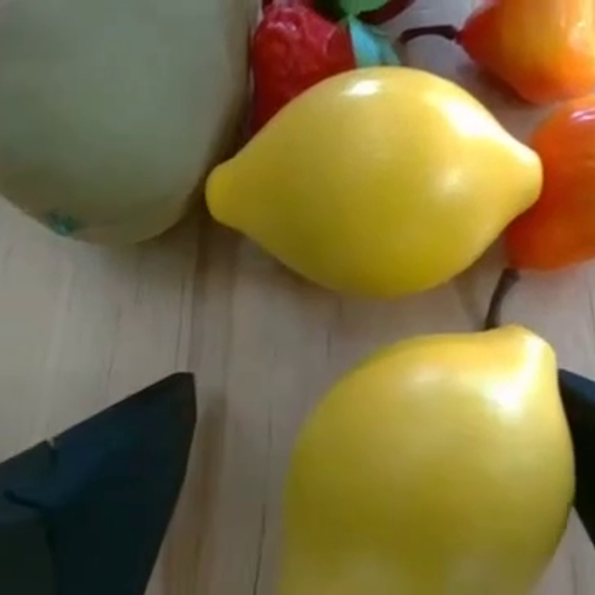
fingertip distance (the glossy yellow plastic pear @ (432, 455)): 1.6 in
